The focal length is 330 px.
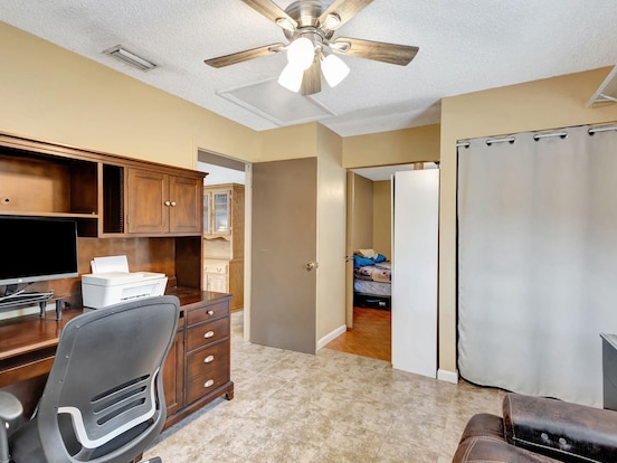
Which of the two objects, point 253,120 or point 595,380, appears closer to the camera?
point 595,380

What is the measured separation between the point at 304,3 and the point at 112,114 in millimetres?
1705

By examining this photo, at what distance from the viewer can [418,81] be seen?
261cm

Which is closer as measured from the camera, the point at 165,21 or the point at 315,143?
the point at 165,21

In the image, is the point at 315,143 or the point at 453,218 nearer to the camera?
the point at 453,218

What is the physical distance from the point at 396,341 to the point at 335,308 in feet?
3.42

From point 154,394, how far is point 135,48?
2117 millimetres

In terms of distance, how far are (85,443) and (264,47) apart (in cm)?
192

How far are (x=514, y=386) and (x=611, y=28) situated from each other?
8.46ft

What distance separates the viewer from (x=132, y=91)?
8.25 feet

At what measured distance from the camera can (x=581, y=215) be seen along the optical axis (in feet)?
8.27

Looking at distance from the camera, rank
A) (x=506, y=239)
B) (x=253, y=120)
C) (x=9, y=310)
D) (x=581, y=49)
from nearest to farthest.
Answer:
(x=9, y=310) → (x=581, y=49) → (x=506, y=239) → (x=253, y=120)

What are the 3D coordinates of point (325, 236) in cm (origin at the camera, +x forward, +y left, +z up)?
(376, -19, -6)

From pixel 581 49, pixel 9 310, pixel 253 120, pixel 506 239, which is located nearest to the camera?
pixel 9 310

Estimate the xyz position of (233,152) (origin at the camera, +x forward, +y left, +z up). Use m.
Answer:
(3.53, 0.83, 0.86)

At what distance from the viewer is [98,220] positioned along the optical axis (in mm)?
2010

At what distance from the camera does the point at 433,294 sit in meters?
3.06

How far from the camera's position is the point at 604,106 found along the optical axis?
8.08ft

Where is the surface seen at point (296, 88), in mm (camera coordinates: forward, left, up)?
(1795, 67, 789)

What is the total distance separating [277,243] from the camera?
147 inches

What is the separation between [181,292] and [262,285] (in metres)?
1.29

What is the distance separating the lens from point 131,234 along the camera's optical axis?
2.19 m

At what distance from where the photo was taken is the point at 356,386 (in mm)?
2861
